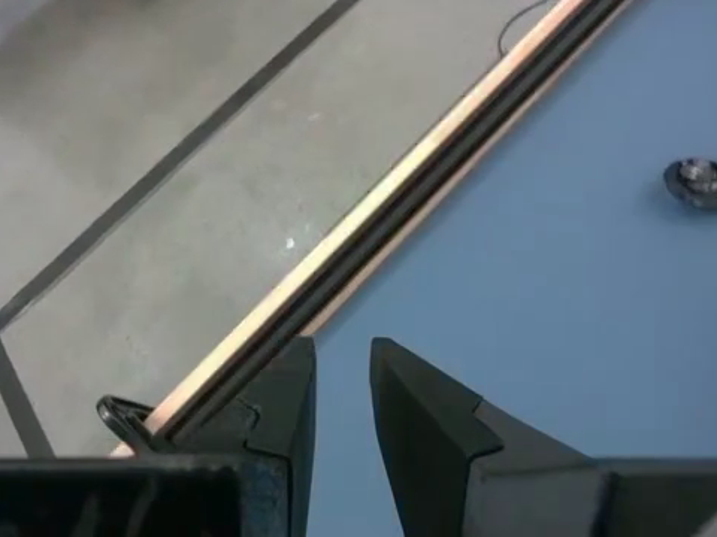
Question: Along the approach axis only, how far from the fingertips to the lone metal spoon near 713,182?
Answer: 214 mm forward.

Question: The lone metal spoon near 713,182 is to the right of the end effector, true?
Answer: yep

